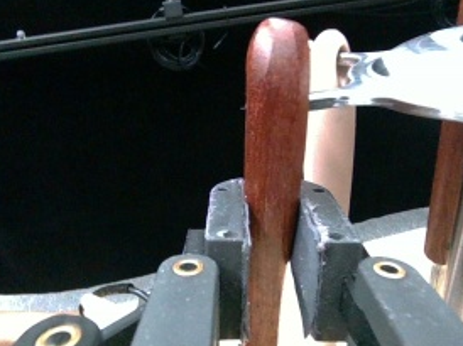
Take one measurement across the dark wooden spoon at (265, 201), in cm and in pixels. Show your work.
True span ≈ 1.3 cm
Endpoints: (246, 201), (297, 202)
Apparent span = sqrt((297 - 246)^2 + (202 - 201)^2) = 51 px
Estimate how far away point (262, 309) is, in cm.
10.5
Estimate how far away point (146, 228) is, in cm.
122.9
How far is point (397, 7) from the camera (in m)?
1.043
